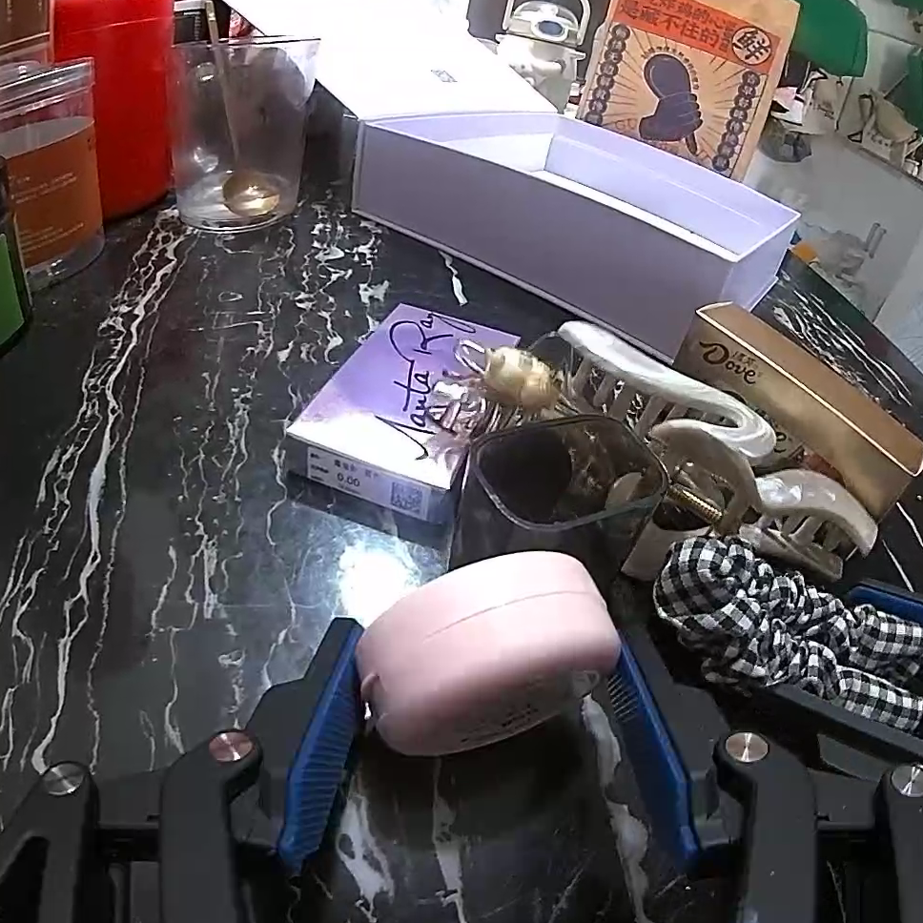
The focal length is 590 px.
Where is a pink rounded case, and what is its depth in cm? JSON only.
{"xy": [497, 644], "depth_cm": 9.0}
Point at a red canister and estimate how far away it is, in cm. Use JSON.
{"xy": [132, 127], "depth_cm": 25.0}
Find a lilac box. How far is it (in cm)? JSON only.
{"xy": [365, 437], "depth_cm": 16.3}
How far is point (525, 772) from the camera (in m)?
0.120
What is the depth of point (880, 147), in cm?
174.0
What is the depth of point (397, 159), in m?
0.285
